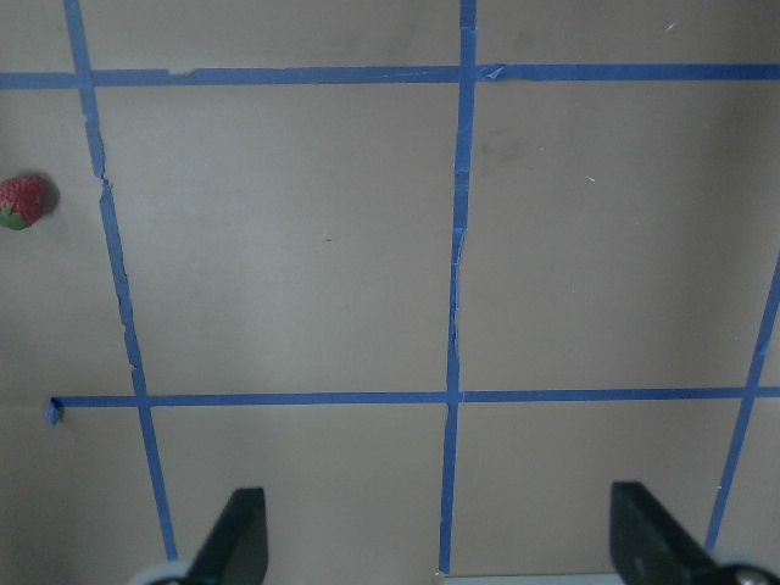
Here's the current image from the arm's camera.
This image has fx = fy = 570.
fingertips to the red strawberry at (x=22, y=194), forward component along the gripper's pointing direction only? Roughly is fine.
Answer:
21 cm.
